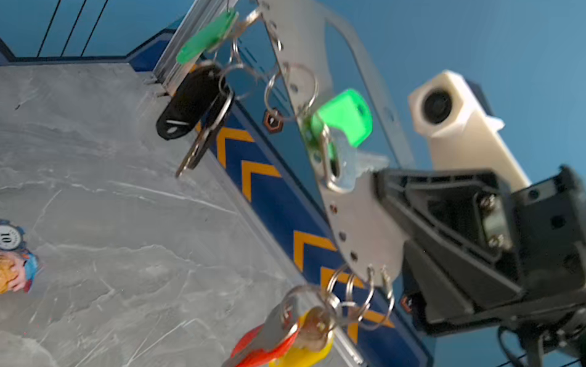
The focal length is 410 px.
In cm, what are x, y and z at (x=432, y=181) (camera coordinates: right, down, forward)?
(6.8, -0.1, 20.9)

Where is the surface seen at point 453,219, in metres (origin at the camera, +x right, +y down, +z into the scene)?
(0.084, 0.018, 0.223)

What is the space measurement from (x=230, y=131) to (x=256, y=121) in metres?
0.062

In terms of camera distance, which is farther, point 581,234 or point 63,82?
point 63,82

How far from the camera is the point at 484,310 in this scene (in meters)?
0.205

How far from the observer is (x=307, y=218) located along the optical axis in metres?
0.788

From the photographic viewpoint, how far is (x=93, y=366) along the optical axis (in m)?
0.419

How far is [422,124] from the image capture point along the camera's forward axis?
0.883ft

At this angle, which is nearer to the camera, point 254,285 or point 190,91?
point 190,91

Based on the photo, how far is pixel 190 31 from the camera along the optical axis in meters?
0.771

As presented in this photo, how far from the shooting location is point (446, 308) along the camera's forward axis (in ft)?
0.697

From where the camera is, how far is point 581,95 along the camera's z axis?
0.566 m

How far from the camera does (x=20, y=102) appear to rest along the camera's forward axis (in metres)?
0.539

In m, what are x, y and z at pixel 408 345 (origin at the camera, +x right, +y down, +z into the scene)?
(0.206, 0.272, 0.753)

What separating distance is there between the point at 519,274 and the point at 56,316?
0.428 meters

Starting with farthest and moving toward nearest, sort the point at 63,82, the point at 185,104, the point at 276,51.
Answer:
the point at 63,82, the point at 185,104, the point at 276,51

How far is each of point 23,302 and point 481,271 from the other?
1.392 ft

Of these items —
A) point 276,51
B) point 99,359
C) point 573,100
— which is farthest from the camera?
point 573,100

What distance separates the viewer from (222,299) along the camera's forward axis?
587 millimetres

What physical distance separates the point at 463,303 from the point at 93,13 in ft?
2.026

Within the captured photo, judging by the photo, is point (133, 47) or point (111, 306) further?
point (133, 47)

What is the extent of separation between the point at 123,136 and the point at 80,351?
12.59 inches

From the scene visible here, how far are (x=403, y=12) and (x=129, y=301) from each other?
1.769 feet
